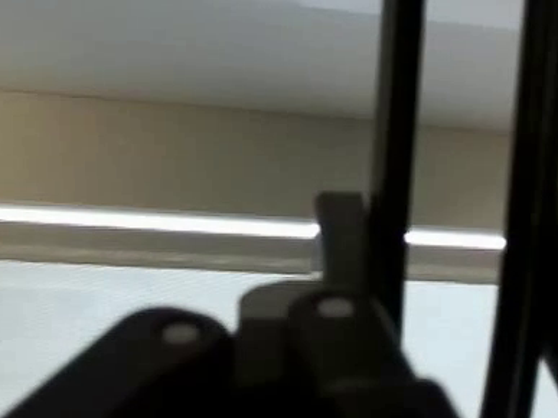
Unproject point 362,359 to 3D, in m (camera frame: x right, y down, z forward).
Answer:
(0.009, 0.016, 0.116)

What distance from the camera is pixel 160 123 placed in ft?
3.446

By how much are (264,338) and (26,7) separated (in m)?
0.658

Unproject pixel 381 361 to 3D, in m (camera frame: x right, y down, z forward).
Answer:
(0.011, 0.016, 0.115)

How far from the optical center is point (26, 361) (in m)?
1.073

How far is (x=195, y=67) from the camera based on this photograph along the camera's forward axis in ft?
2.911

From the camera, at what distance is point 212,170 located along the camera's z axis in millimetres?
1068

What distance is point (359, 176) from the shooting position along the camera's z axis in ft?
3.646

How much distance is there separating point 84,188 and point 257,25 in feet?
1.104

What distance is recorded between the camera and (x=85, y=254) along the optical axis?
107.6cm

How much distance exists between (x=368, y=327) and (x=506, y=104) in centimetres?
89.1

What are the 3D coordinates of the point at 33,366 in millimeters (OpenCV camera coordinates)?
(-249, 159, 1075)

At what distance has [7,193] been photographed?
101.0 centimetres

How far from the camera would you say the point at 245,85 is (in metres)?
0.952

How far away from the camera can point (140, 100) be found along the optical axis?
101.5 cm

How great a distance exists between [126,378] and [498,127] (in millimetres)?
1005

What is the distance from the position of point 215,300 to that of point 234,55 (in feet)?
1.156
